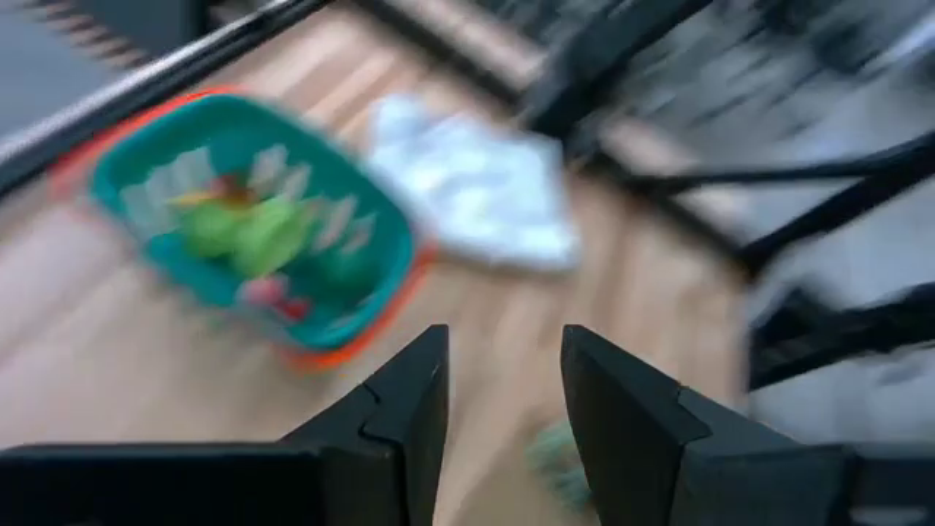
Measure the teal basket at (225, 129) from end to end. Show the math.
Actual size ≈ 22.6 cm
Opposite edges: (153, 121), (374, 321)
Apparent size = √((374 - 153)² + (321 - 121)²) = 298 px
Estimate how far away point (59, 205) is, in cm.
38.0
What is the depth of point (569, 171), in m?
0.676
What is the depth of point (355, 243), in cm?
44.1
